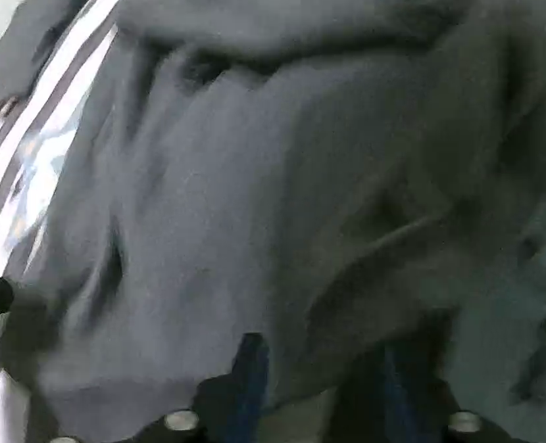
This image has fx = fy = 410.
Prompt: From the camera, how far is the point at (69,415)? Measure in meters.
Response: 0.206m.

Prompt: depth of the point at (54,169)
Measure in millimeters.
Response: 334mm.

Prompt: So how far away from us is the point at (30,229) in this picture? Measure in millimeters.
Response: 315mm.

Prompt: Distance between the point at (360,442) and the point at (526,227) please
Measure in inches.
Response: 4.9in.

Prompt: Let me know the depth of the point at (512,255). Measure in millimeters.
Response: 163mm.

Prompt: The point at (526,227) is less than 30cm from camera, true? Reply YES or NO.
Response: YES.

